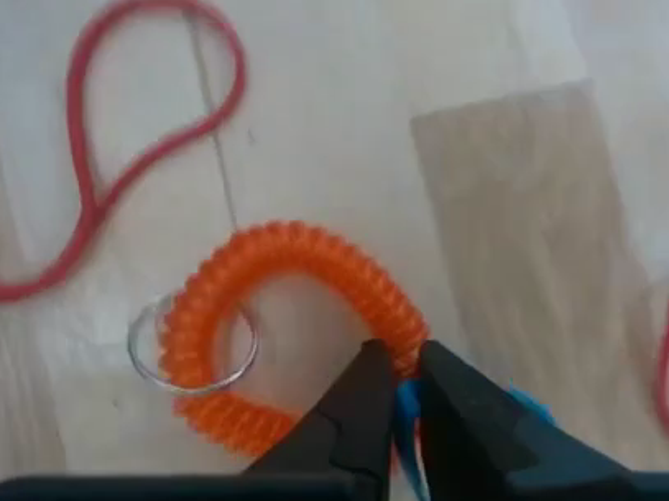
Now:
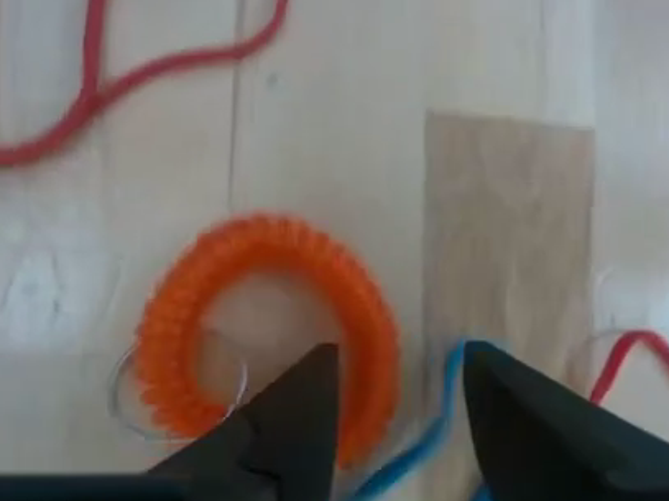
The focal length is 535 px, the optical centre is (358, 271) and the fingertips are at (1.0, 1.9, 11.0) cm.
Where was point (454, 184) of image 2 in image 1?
[457, 180]
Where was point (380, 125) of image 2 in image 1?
[367, 147]
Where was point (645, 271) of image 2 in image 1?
out of view
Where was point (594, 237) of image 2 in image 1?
[620, 189]
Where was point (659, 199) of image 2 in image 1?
out of view
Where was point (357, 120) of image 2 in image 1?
[343, 149]
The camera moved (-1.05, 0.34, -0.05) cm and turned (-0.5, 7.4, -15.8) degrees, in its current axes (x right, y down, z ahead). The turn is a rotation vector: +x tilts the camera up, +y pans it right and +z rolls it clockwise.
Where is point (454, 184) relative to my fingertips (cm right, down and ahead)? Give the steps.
In image 1: (457, 180)
Lens distortion: small
With the camera's turn undone = (457, 180) rotated by (0.5, -7.4, 15.8) degrees = (409, 197)
Shift in x = 409 - 454 = -45 px
Pixels from centre = 409 - 358 = 51 px
Depth = (focal length * move right - pixels from centre * move ahead) / shift = (535 * (-1.05) - 51 * (-0.05)) / (-45) = (-561.75 - (-2.55)) / (-45) = -559.2 / (-45) = 12.4 cm
Right of the camera = (x - centre x) * depth / focal length = (454 - 358) * 12.4 / 535 = 2.2 cm
Down from the camera = (y - centre y) * depth / focal length = (184 - 271) * 12.4 / 535 = -2.0 cm
Offset = (right, down, depth) - fingertips = (2.2, -2.0, 12.4) - (1.0, 1.9, 11.0) = (1.2, -3.9, 1.4) cm
Would the fingertips close on that exact spot? no
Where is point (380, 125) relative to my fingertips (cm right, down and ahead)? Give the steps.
In image 1: (367, 147)
Lens distortion: small
With the camera's turn undone = (367, 147) rotated by (0.5, -7.4, 15.8) degrees = (333, 140)
Shift in x = 333 - 380 = -47 px
Pixels from centre = 333 - 358 = -25 px
Depth = (focal length * move right - pixels from centre * move ahead) / shift = (535 * (-1.05) - (-25) * (-0.05)) / (-47) = (-561.75 - 1.25) / (-47) = -563 / (-47) = 12.0 cm
Right of the camera = (x - centre x) * depth / focal length = (380 - 358) * 12.0 / 535 = 0.5 cm
Down from the camera = (y - centre y) * depth / focal length = (125 - 271) * 12.0 / 535 = -3.3 cm
Offset = (right, down, depth) - fingertips = (0.5, -3.3, 12.0) - (1.0, 1.9, 11.0) = (-0.5, -5.2, 1.0) cm
Would the fingertips close on that exact spot? no
